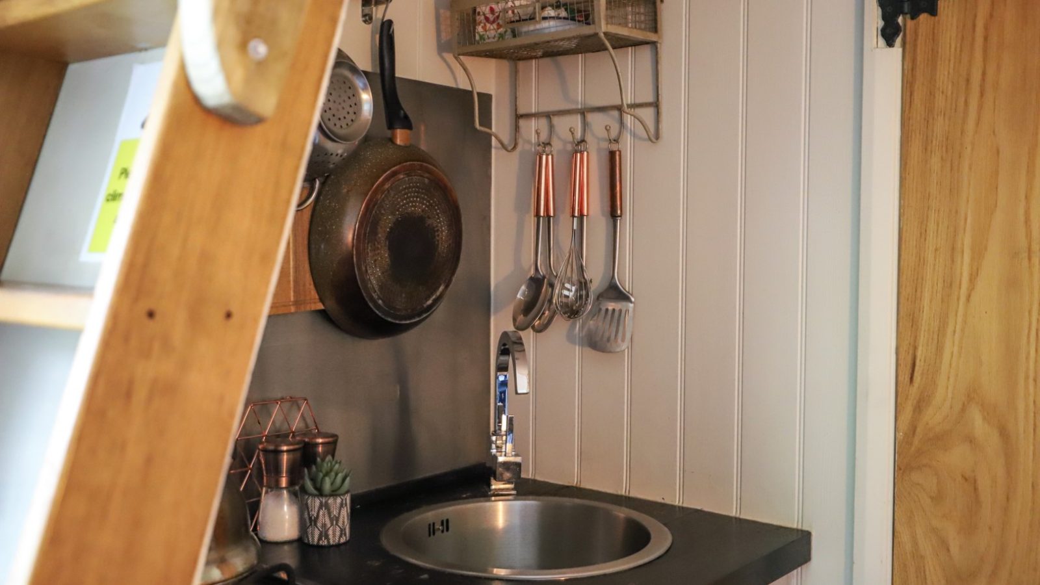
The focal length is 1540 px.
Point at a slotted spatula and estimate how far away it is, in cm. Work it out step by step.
Pixel: (615, 295)
Endpoints: (611, 351), (617, 143)
Size in pixels = sqrt((617 - 611)^2 + (351 - 143)^2) = 208 px
Physical size: about 32.3 cm
Depth = focal length * physical size / size in pixels = 1540 * 32.3 / 208 = 239.1 cm
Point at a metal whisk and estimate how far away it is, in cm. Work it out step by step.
Pixel: (575, 257)
Endpoints: (569, 320), (582, 140)
Size in pixels = sqrt((582 - 569)^2 + (320 - 140)^2) = 180 px
Physical size: about 28.0 cm
Depth = focal length * physical size / size in pixels = 1540 * 28.0 / 180 = 239.6 cm
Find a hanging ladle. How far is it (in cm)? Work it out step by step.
Pixel: (538, 276)
Endpoints: (528, 328), (540, 132)
Size in pixels = sqrt((540 - 528)^2 + (328 - 132)^2) = 196 px
Physical size: about 31.1 cm
Depth = focal length * physical size / size in pixels = 1540 * 31.1 / 196 = 244.4 cm
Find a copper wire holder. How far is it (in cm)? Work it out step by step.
Pixel: (261, 431)
Endpoints: (249, 527), (290, 396)
Size in pixels = sqrt((290 - 249)^2 + (527 - 396)^2) = 137 px
Physical size: about 19.4 cm
Depth = focal length * physical size / size in pixels = 1540 * 19.4 / 137 = 218.1 cm
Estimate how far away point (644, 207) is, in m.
2.37
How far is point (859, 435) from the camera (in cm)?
215.4
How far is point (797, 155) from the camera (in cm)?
221.7
